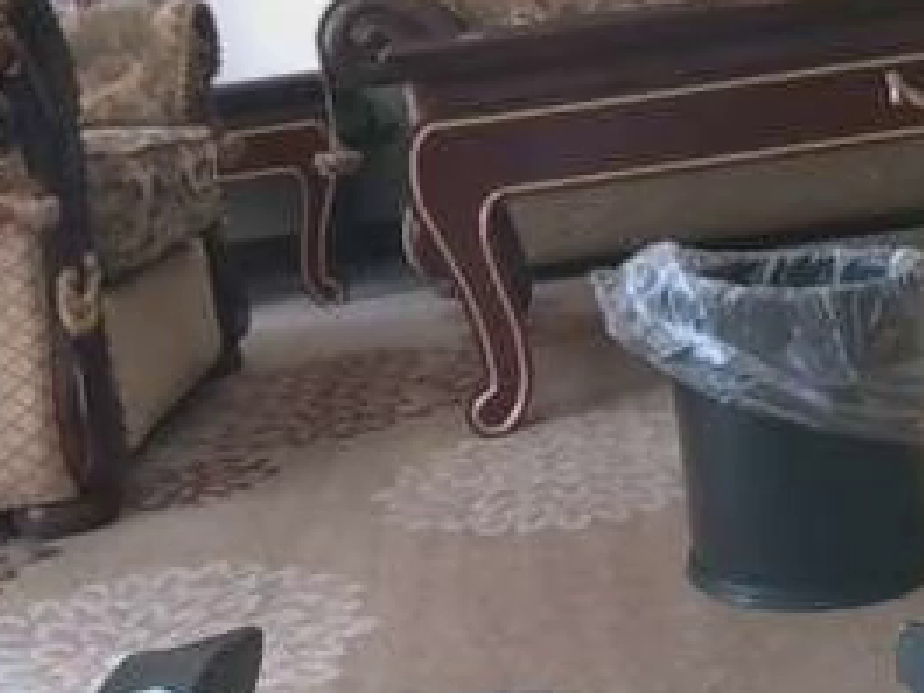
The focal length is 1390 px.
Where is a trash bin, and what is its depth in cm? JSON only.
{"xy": [799, 355], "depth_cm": 108.6}
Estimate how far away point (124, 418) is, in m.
1.736
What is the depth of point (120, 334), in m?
1.802
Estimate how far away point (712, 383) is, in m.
1.127
